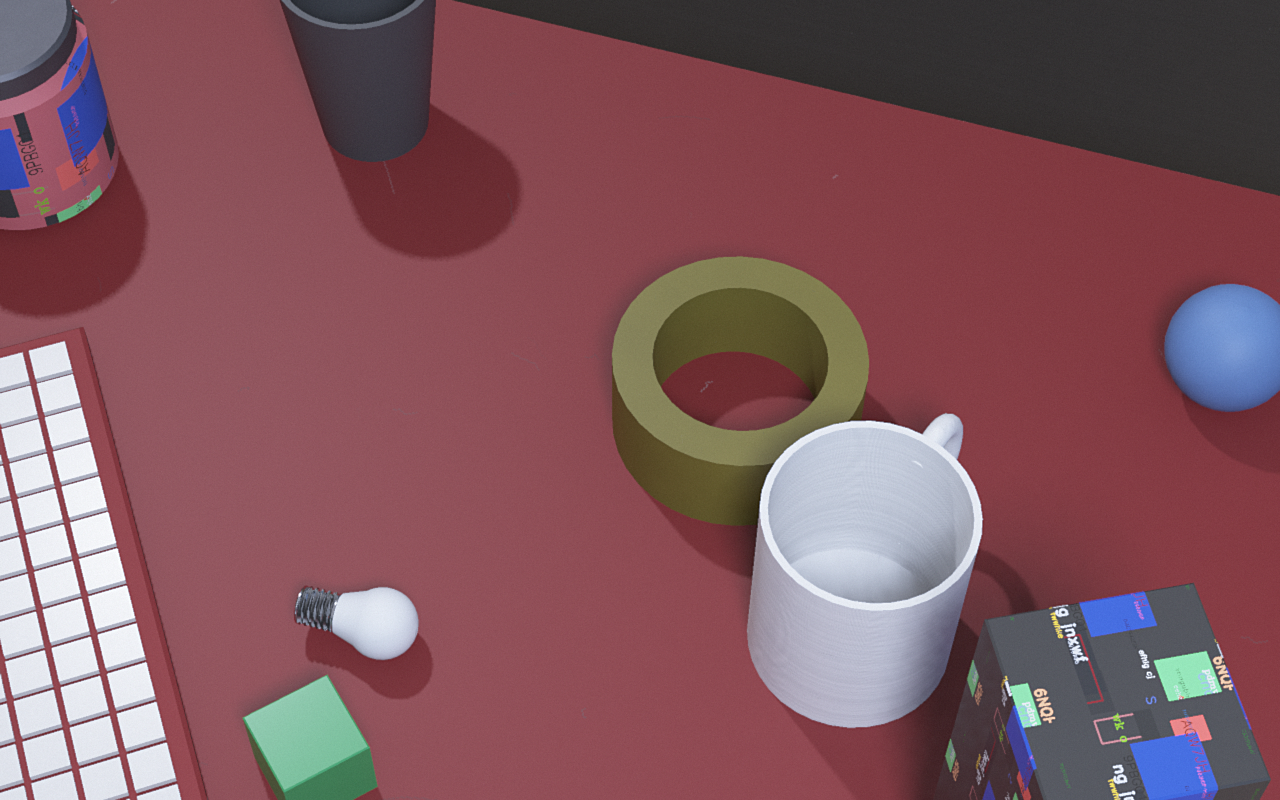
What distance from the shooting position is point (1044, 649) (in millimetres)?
701

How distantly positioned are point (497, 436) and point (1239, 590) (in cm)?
32.9

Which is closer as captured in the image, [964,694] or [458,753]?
[964,694]

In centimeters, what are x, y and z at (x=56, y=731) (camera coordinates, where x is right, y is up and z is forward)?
(-23.4, -13.3, 89.4)

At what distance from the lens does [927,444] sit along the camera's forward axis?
87.5 cm

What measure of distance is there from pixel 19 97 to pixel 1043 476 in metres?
0.483

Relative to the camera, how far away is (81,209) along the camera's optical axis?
1055mm

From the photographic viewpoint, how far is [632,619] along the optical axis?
941mm

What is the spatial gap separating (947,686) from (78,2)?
22.39 inches

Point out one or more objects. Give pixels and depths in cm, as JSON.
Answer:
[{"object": "mug", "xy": [865, 547], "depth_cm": 95.4}, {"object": "bulb", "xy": [362, 618], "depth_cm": 90.9}]

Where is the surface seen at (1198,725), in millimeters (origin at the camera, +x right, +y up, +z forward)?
(172, -100, 686)

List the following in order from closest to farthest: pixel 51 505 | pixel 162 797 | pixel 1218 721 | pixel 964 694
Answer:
1. pixel 1218 721
2. pixel 964 694
3. pixel 162 797
4. pixel 51 505

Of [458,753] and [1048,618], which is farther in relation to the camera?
[458,753]

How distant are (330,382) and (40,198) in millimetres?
165

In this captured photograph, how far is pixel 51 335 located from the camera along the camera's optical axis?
39.57 inches

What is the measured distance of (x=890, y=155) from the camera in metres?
1.089

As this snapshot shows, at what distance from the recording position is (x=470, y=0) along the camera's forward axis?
1.568 m

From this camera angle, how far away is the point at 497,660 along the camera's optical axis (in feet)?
3.050
